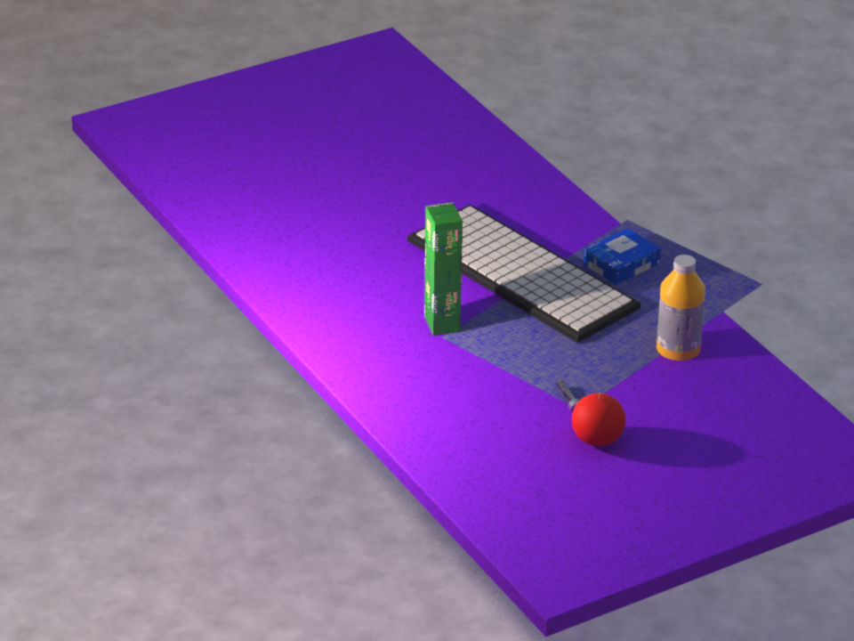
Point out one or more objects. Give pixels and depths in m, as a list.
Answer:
- keyboard [535, 278]: 4.375 m
- bolt [567, 394]: 4.145 m

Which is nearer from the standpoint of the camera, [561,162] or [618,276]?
[618,276]

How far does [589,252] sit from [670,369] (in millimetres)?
278

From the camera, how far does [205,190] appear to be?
4.595 meters

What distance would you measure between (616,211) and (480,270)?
1704 mm

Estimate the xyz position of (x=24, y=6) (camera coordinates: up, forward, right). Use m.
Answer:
(0.708, 6.734, -0.909)

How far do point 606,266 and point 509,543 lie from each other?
639 mm

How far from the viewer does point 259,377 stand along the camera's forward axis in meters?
5.575

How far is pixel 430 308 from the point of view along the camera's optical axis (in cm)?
427.5

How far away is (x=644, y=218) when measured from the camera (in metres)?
6.040

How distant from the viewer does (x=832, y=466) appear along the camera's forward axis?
13.254ft

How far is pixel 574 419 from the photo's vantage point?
13.292 ft

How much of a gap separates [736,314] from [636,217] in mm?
383

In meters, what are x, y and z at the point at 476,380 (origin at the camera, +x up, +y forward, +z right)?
(-0.084, 4.194, 0.069)

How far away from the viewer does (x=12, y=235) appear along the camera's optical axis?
596.3 centimetres

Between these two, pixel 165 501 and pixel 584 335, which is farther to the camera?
pixel 165 501

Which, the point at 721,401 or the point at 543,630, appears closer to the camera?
the point at 543,630

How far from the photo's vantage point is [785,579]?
5112 mm
